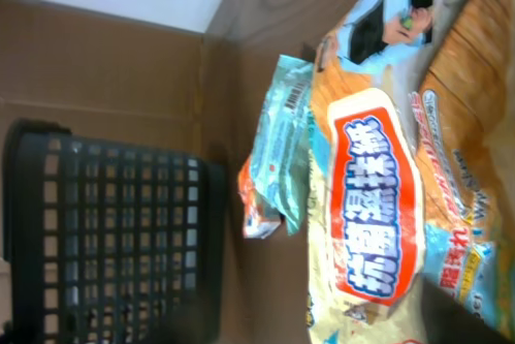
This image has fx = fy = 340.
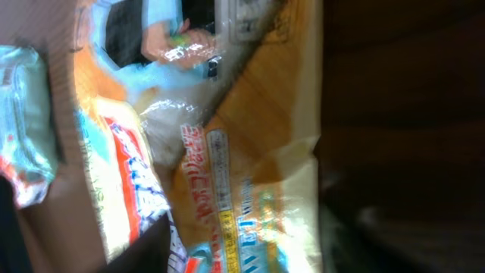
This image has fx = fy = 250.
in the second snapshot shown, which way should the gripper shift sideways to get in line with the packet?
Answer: left
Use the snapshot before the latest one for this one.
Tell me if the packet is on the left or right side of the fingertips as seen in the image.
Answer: right
